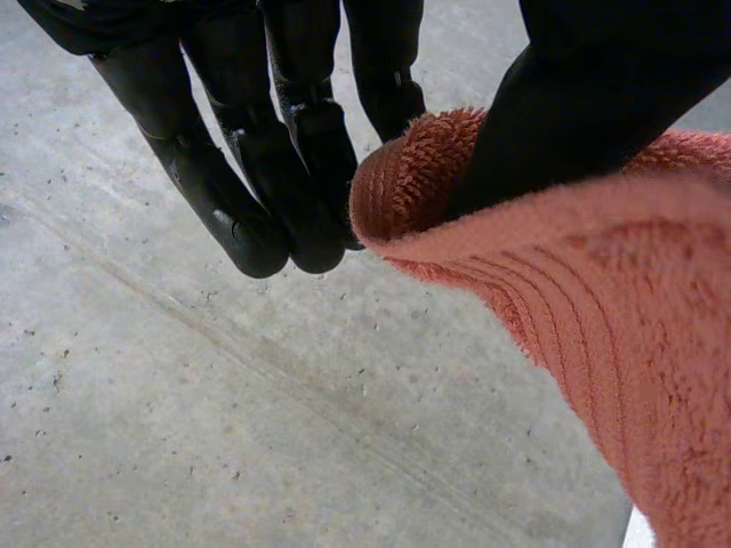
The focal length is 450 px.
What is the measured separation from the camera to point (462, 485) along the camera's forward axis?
2.018ft

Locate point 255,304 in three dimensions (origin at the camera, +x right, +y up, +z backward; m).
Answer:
(-0.167, -0.040, -0.675)

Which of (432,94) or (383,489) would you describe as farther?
(432,94)

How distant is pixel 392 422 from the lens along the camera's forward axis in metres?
0.64

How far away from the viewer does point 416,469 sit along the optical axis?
0.61 metres

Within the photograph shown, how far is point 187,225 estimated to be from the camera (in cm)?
71.0

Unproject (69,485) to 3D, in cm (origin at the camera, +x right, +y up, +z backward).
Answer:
(-37.5, -26.3, -56.0)

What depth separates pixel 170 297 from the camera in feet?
2.19

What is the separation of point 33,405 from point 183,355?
0.20m

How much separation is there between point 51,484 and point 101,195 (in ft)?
1.39

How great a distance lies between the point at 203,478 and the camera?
0.58 meters

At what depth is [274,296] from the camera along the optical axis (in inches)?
26.88

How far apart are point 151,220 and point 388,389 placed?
0.45 m

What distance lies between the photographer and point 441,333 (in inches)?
27.20

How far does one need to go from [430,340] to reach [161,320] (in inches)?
15.70

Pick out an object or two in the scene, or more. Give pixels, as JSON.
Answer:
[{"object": "towel", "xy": [594, 309]}]

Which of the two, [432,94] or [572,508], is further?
[432,94]
